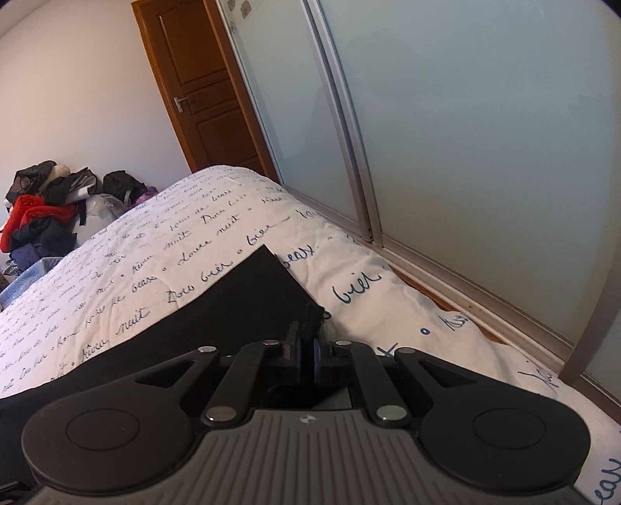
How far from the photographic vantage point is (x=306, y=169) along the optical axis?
3.588 feet

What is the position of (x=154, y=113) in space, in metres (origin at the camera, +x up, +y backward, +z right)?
(1.248, -1.932, -1.273)

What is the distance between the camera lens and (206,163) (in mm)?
2247

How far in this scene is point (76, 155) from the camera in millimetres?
1686

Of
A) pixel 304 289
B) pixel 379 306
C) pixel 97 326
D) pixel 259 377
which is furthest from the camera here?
pixel 97 326

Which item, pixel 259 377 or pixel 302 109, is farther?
pixel 302 109

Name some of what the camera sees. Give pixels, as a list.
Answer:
- pants [241,307]

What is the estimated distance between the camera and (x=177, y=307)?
0.777 ft

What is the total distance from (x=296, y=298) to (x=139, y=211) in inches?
23.41

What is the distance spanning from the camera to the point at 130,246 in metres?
0.415

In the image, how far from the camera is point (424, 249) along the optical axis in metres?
0.684

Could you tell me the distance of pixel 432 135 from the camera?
481 millimetres

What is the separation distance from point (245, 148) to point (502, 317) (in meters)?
2.359

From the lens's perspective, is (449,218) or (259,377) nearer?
(259,377)

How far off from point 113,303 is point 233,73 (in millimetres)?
1319

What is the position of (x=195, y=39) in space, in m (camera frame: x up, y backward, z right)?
(1.897, -1.782, -0.953)

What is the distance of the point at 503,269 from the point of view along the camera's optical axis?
1.532ft

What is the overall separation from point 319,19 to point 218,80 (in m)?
1.951
